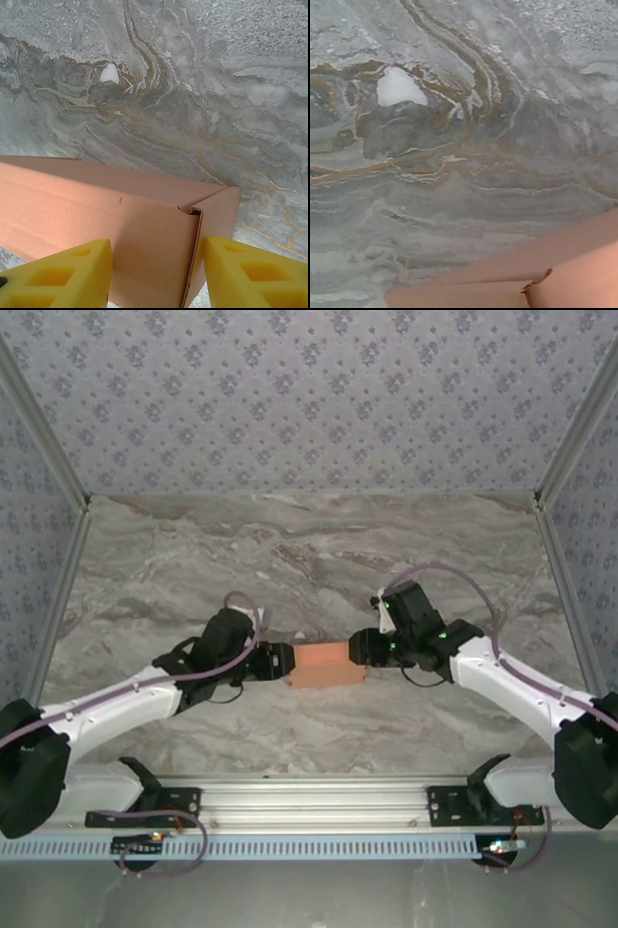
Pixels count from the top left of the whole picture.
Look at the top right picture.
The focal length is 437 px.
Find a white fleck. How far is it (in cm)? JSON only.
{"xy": [398, 86], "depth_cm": 18.7}
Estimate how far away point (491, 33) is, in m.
0.218
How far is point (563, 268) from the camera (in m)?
0.096
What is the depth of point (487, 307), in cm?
10.5
